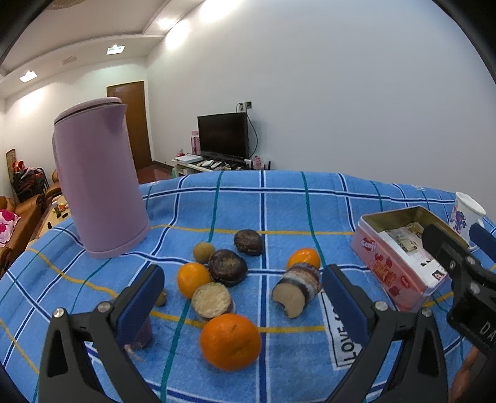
Question: If the arm slides the tall lilac kettle to the left in the image, does that move it away from or toward the dark round fruit located at (x=248, y=242)?
A. away from
B. toward
Answer: A. away from

Question: To centre the tall lilac kettle in a zoomed-in view, which direction should the view window pan, left or right?
A. left
B. right
Answer: A. left

